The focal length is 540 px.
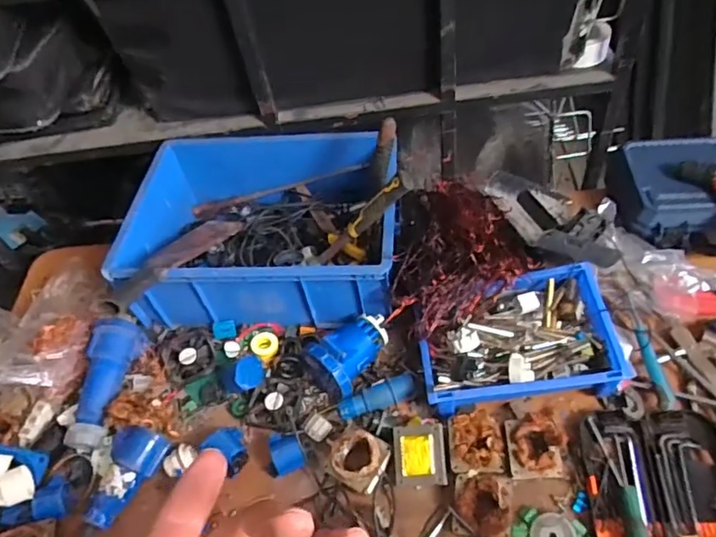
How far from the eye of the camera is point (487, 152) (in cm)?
151.2

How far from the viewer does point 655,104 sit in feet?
6.468

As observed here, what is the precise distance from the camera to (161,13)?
0.984 metres

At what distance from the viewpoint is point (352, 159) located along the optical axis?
1196 mm

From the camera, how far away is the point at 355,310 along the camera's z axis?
949 millimetres

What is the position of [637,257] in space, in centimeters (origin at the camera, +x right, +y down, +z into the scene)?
(53.4, -2.2, 100.1)

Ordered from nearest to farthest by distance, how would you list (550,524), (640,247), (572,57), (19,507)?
(550,524)
(19,507)
(640,247)
(572,57)

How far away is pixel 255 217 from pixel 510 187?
1.720ft

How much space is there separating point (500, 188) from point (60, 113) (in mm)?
860

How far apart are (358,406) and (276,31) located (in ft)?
2.334

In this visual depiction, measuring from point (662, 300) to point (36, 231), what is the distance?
1.730m

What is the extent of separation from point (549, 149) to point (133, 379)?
1.239m

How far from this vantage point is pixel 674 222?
97.5cm

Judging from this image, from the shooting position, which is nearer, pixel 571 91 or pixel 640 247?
pixel 640 247

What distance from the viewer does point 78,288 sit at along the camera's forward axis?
114.5 centimetres

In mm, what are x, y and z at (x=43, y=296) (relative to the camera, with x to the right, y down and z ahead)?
(-626, 55, 1138)

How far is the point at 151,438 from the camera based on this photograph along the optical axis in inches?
35.06

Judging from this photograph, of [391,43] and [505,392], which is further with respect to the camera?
[391,43]

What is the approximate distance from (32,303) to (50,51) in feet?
1.599

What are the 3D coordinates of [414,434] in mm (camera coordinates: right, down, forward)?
(86, 251, 816)

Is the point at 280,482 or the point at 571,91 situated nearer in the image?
the point at 280,482

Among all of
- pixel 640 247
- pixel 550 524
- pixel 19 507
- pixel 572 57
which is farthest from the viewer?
pixel 572 57

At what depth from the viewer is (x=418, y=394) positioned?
0.903 meters
